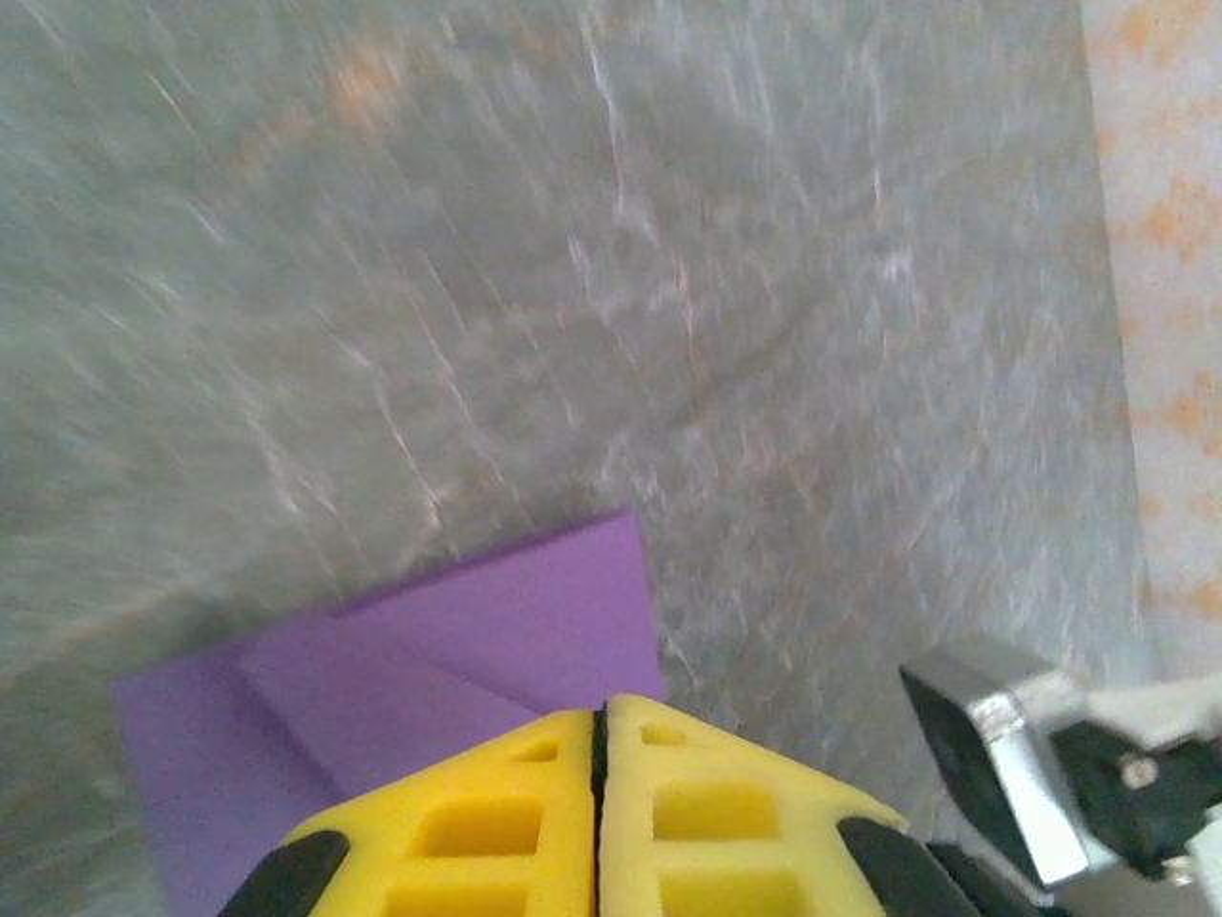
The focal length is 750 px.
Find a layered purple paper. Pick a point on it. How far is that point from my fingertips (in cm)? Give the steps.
Where the fingertips would meet: pixel (611, 738), depth ~ 9.4 cm
Layered purple paper: pixel (252, 734), depth ~ 10.8 cm
Forward = object depth - fingertip depth = 10.8 - 9.4 = 1.4 cm
Right of the fingertips ~ -5.2 cm
Down from the fingertips ~ 0.5 cm
Straight-line distance = sqrt(forward**2 + right**2 + down**2) = sqrt(1.4**2 + (-5.2)**2 + 0.5**2) = 5.4 cm
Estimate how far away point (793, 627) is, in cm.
20.9
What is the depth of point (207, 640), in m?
0.10
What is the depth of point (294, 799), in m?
0.11
